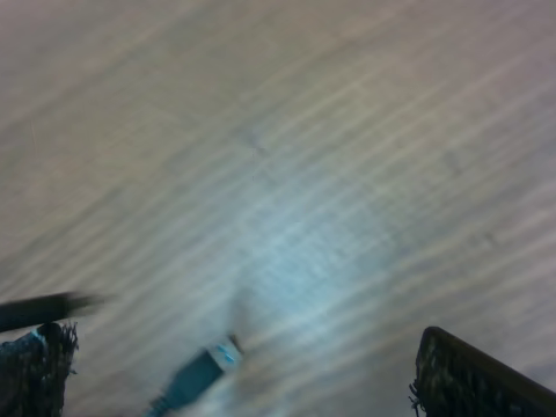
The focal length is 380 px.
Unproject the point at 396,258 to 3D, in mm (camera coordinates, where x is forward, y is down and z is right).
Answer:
(193, 25, 59)

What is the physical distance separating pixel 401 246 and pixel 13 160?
259 mm

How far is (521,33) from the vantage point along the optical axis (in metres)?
0.212

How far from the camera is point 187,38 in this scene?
0.249 meters

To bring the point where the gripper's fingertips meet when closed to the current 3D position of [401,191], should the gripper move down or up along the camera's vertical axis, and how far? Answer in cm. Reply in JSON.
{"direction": "up", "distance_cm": 4.3}

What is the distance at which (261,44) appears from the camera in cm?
23.8

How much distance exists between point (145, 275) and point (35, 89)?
17.0 centimetres

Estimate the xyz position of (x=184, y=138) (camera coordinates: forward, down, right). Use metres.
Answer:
(0.230, -0.044, -0.058)

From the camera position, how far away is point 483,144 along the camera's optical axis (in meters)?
0.201

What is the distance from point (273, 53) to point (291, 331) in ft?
0.542

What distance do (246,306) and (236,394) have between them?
0.043 meters

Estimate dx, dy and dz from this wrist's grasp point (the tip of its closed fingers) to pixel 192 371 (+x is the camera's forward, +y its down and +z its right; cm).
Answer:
(10.0, 5.1, -3.7)

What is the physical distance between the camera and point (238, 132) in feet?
0.738

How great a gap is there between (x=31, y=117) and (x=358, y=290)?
0.820ft

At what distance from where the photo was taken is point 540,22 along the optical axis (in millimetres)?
212

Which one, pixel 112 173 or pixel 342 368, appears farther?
pixel 112 173

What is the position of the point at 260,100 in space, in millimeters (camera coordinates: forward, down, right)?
(228, -66, -11)

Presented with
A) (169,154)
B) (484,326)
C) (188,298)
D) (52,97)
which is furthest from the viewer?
(52,97)

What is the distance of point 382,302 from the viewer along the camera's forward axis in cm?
18.9

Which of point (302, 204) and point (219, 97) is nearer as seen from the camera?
point (302, 204)

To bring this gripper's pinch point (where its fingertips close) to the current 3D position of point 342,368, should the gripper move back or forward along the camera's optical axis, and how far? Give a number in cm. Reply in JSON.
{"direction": "forward", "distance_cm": 8.9}

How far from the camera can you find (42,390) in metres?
0.075

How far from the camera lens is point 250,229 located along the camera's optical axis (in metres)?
0.208

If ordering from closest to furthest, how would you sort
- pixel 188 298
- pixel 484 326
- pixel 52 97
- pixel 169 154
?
pixel 484 326
pixel 188 298
pixel 169 154
pixel 52 97

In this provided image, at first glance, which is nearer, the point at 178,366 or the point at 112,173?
the point at 178,366

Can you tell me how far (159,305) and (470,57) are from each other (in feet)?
0.723

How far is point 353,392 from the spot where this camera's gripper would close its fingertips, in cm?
11.0
